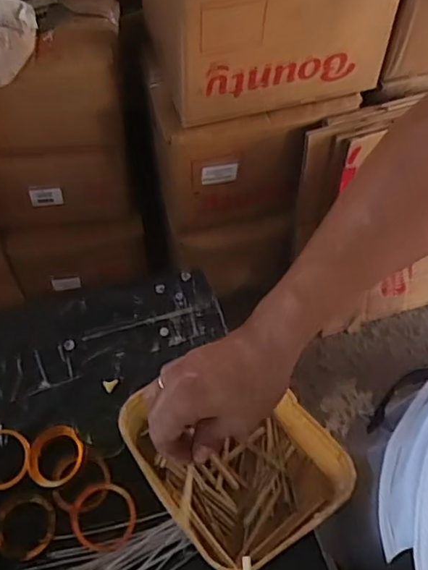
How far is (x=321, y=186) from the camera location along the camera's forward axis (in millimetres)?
1179

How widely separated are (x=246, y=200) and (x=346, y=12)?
439mm

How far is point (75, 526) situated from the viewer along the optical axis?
1.871ft

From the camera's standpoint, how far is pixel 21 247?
1.397m

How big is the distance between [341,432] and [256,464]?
927 mm

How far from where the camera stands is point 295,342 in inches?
18.22

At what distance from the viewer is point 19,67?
3.698 feet

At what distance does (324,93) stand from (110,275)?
2.487ft

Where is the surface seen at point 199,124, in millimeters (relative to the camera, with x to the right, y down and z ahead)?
(-29, -311, 1092)

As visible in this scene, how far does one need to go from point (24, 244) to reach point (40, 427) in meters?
0.865

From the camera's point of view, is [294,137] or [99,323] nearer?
[99,323]

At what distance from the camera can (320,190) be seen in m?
1.186

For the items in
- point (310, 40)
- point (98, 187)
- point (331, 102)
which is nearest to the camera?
point (310, 40)

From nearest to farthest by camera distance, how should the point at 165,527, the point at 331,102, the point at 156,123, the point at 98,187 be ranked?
the point at 165,527
the point at 331,102
the point at 156,123
the point at 98,187

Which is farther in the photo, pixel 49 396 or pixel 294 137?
pixel 294 137

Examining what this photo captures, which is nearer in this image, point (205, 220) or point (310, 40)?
point (310, 40)

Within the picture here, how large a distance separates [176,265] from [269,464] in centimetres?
106.8

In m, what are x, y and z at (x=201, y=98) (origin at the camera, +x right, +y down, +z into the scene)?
(-0.024, -0.347, 1.047)

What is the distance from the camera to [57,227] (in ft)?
4.625

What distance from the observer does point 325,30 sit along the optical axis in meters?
0.992

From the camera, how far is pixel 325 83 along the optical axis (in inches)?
42.90

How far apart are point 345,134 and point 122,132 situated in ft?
1.706

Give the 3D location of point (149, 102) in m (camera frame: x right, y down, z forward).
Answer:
(-0.145, -0.411, 1.259)
